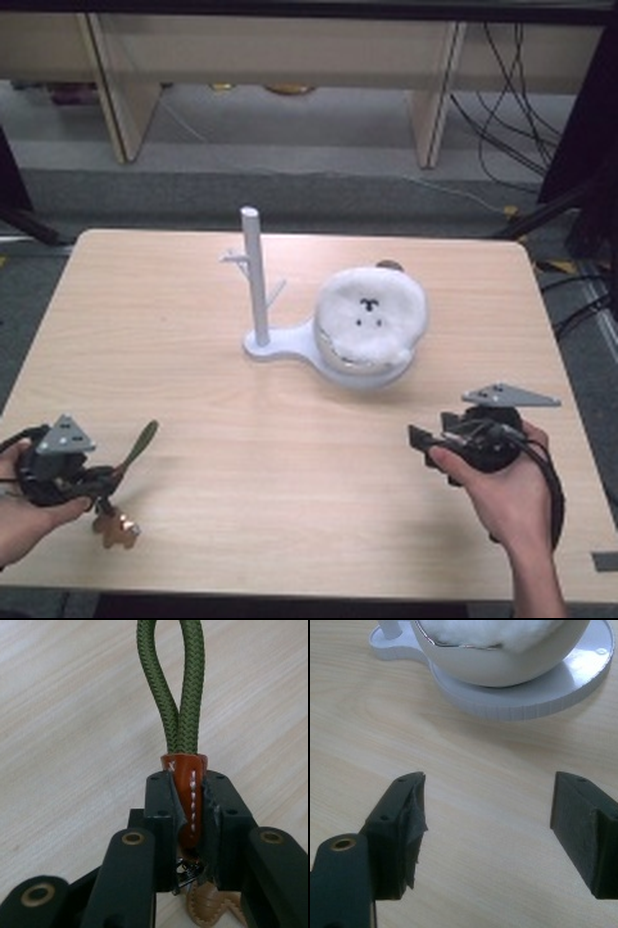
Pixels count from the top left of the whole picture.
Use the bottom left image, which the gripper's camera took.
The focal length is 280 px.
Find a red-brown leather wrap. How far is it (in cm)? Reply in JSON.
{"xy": [184, 767], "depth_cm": 9.7}
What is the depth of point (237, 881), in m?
0.081
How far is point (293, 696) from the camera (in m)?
0.169
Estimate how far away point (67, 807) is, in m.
0.149
